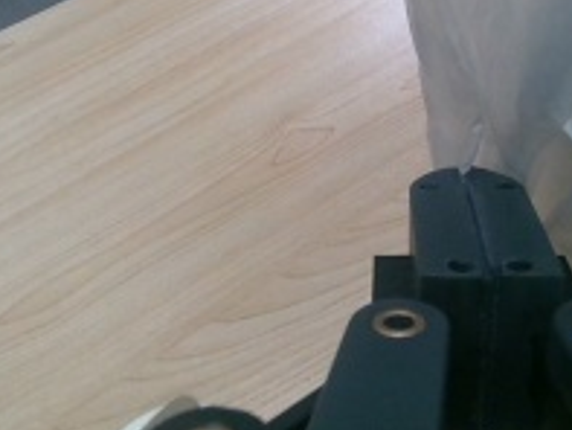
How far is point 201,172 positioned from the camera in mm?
285

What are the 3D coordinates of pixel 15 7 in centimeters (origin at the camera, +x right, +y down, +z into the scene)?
(-56.8, -44.7, 144.8)

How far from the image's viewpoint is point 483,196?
0.330 ft

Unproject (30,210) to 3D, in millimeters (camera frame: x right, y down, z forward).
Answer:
(-108, -2, 295)

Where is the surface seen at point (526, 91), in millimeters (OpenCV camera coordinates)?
(46, -24, 115)

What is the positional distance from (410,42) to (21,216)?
0.193 m

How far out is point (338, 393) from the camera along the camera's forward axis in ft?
0.202

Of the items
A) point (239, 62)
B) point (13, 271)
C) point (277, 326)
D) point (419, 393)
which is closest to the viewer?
point (419, 393)

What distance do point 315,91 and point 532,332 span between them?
0.765ft

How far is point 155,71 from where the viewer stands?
1.084 ft

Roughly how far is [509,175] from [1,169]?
26.0 centimetres

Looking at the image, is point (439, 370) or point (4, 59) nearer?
point (439, 370)

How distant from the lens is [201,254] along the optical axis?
262 millimetres

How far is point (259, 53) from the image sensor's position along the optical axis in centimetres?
32.1

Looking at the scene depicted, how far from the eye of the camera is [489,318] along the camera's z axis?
79mm

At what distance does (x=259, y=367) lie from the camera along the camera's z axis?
0.229 meters

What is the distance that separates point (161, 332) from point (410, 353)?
0.191m

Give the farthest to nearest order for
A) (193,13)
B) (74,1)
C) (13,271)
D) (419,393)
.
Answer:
1. (74,1)
2. (193,13)
3. (13,271)
4. (419,393)

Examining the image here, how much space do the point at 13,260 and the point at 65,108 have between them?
84 millimetres

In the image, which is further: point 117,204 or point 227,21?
point 227,21

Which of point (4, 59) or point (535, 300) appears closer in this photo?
point (535, 300)

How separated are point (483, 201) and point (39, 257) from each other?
0.225 meters

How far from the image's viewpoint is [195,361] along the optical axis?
0.236 m
